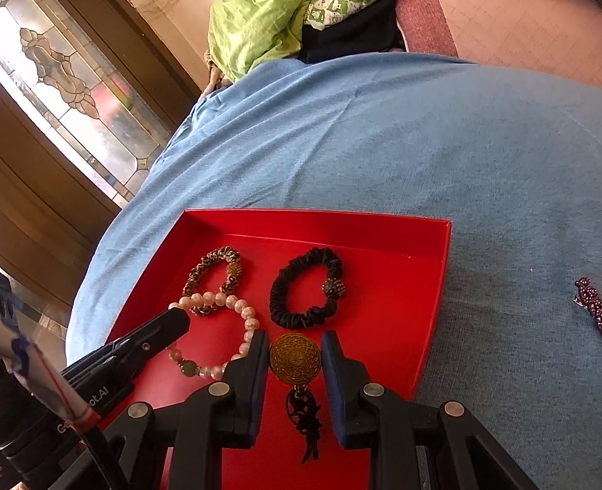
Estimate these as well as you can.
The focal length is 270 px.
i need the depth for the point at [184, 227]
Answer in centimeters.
24.8
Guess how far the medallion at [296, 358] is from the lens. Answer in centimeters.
10.7
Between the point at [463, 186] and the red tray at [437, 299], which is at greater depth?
point at [463, 186]
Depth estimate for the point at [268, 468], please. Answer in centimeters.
10.9
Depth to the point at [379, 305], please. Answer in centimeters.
14.7
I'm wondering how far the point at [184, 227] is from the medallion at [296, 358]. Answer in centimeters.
19.3
